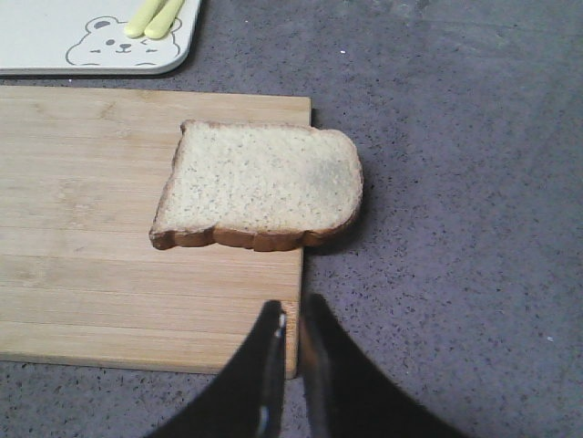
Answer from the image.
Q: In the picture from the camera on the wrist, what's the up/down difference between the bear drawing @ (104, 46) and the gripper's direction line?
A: up 6.4 centimetres
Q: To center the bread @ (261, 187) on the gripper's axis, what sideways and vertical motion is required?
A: left 2.3 centimetres; down 2.5 centimetres
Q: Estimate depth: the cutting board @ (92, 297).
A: 28.1 centimetres
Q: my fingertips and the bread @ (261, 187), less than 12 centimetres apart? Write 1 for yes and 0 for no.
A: 0
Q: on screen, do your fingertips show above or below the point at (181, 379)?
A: above
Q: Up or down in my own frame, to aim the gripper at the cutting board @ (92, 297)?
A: down
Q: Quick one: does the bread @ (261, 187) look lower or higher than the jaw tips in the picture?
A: higher
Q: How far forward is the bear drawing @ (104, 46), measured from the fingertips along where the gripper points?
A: 39.7 centimetres
